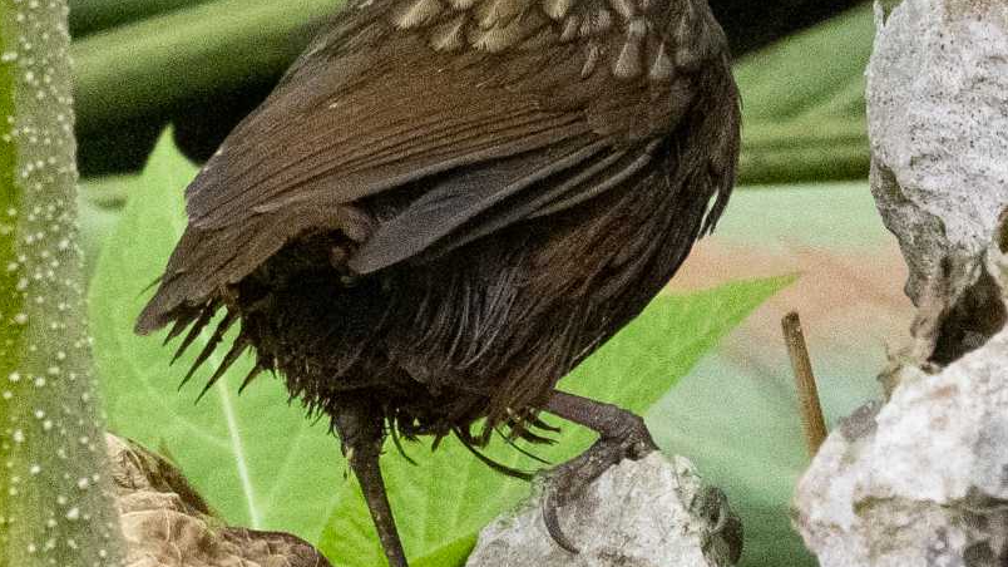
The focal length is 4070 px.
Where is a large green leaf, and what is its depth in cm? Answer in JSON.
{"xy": [305, 452], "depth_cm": 70.7}
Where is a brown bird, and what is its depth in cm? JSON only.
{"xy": [482, 148], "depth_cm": 67.3}
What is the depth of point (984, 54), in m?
0.624
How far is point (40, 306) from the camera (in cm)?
49.5
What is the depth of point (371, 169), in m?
0.660
